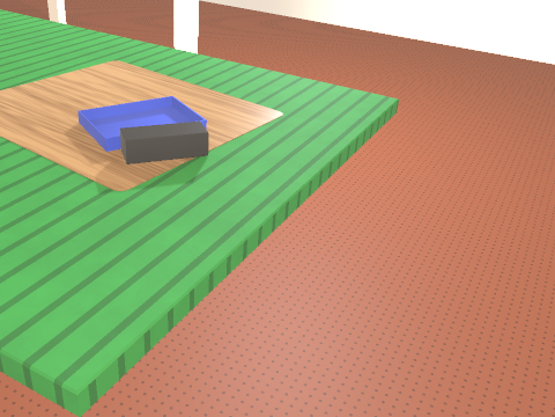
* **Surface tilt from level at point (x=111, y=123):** 1 deg
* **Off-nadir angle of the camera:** 60 deg
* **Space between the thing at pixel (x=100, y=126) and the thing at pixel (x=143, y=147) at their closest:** 8 mm
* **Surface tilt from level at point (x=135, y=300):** 0 deg
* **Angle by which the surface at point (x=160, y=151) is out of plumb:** 0 deg
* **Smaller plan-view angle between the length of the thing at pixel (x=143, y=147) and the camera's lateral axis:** 23 deg
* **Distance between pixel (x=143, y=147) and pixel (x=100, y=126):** 138 mm
